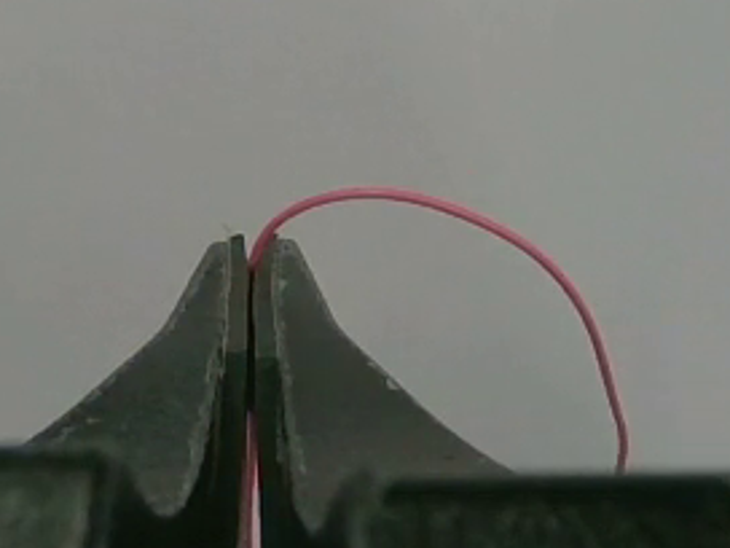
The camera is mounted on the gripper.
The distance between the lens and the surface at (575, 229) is 30.3 cm.
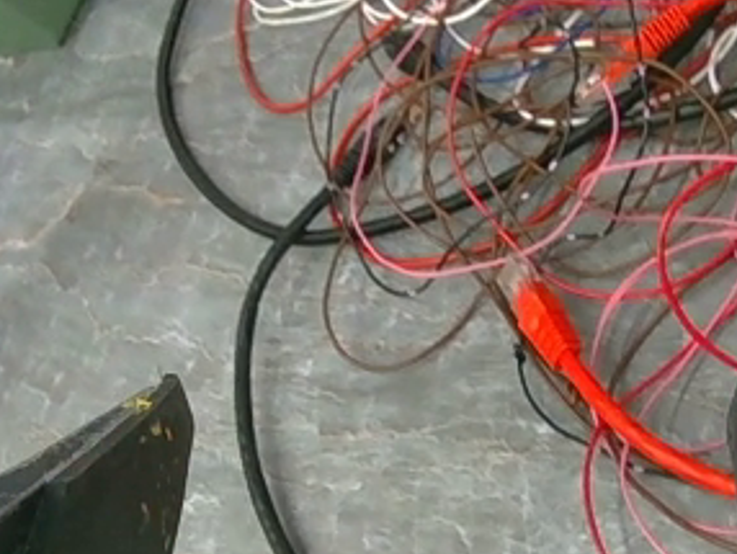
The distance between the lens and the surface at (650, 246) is 31.6 cm.
